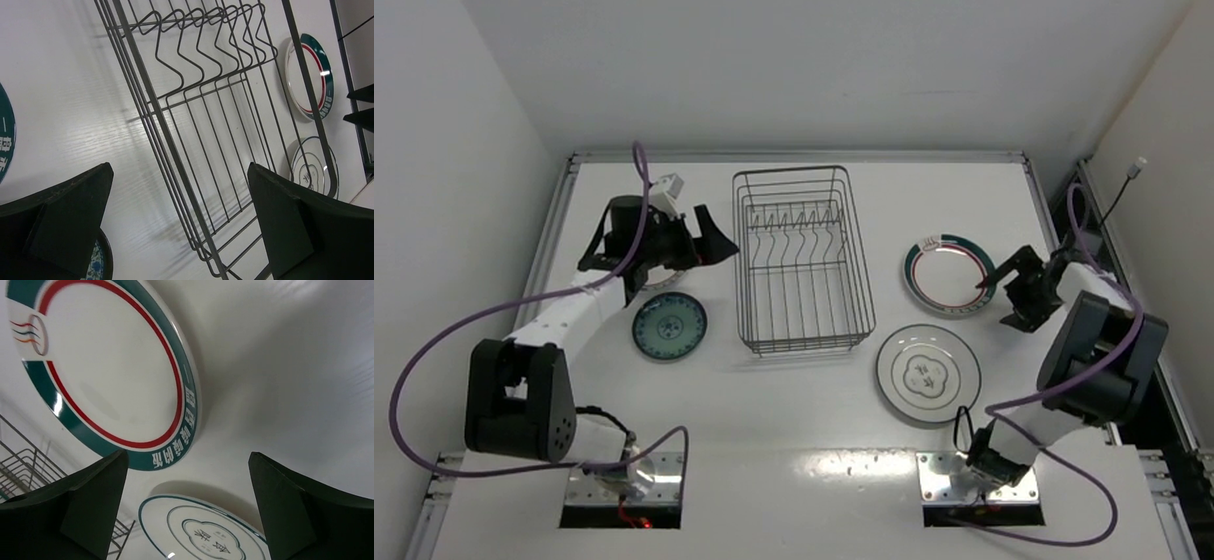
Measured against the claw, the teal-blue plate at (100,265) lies left.
